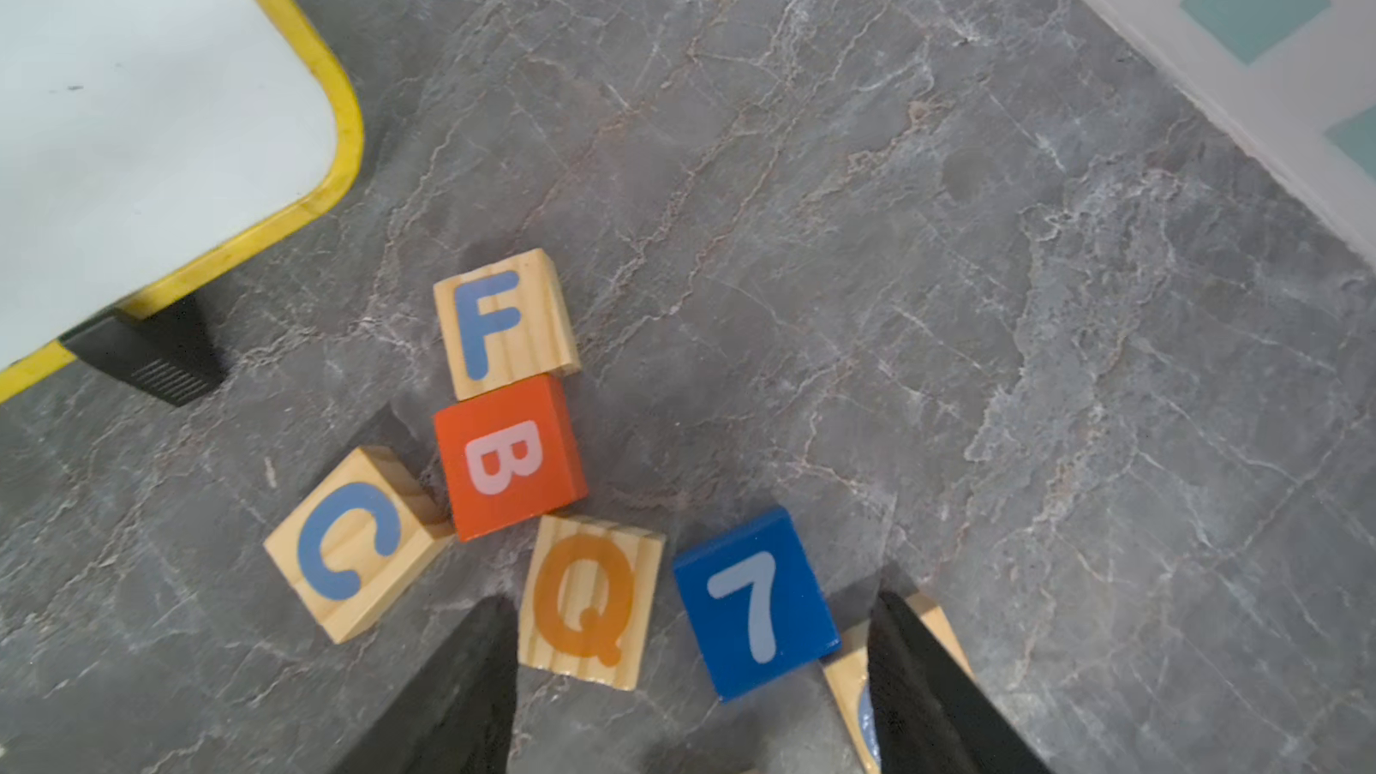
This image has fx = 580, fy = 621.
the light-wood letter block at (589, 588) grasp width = 2.9 centimetres
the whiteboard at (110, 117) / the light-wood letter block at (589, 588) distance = 14.0 centimetres
